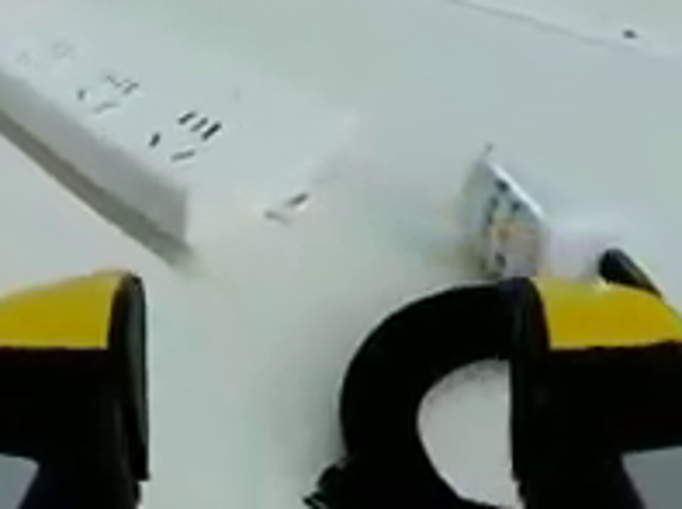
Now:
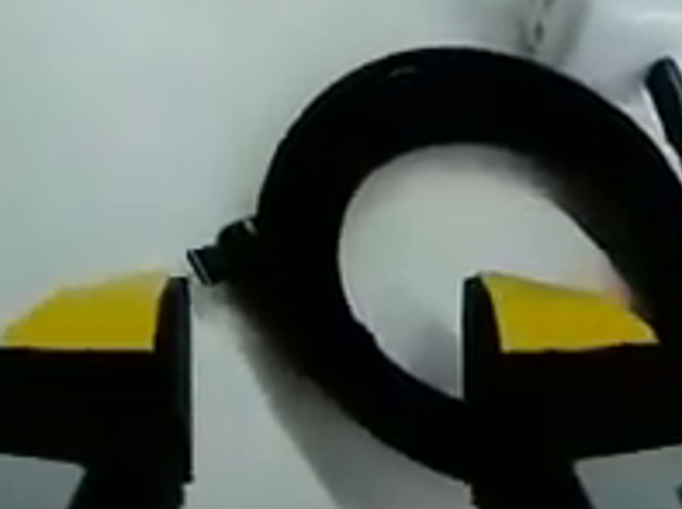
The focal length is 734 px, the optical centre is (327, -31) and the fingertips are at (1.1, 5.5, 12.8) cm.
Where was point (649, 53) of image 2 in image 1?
[597, 250]
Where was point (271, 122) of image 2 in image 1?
[323, 384]
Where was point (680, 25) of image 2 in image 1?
[621, 223]
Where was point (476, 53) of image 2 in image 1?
[470, 289]
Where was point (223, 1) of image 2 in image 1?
[230, 295]
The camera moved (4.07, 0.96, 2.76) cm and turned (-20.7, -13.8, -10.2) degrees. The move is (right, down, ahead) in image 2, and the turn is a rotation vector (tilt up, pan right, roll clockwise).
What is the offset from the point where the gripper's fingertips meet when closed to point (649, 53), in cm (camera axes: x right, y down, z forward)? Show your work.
Same point in image 1: (597, 250)
Lens distortion: large, but it mostly cancels out here
Corrected for the turn = (597, 250) rotated by (20.7, 13.8, 10.2) degrees = (753, 47)
Disparity in x = 753 − 649 = 104 px
Pixels from centre = 753 − 327 = 426 px
Depth = (focal length × move right − pixels from centre × move ahead) ÷ disparity = (734 × 4.07 − 426 × 2.76) ÷ 104 = (2987.38 − 1175.76) ÷ 104 = 1811.62 ÷ 104 = 17.4 cm
Right of the camera ≈ 8.2 cm
Down from the camera ≈ 2.2 cm
From the fingertips = (right, down, depth) − fingertips = (8.2, 2.2, 17.4) − (1.1, 5.5, 12.8) = (7.1, -3.3, 4.6) cm
Between the fingers? no
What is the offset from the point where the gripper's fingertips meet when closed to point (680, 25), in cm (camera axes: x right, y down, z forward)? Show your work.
Same point in image 1: (621, 223)
Lens distortion: large, but it mostly cancels out here
Corrected for the turn = (621, 223) rotated by (20.7, 13.8, 10.2) degrees = (790, 28)
Disparity in x = 790 − 680 = 110 px
Pixels from centre = 790 − 327 = 463 px
Depth = (focal length × move right − pixels from centre × move ahead) ÷ disparity = (734 × 4.07 − 463 × 2.76) ÷ 110 = (2987.38 − 1277.88) ÷ 110 = 1709.5 ÷ 110 = 15.5 cm
Right of the camera ≈ 8.1 cm
Down from the camera ≈ 1.3 cm
From the fingertips = (right, down, depth) − fingertips = (8.1, 1.3, 15.5) − (1.1, 5.5, 12.8) = (7.0, -4.2, 2.7) cm
Between the fingers? no
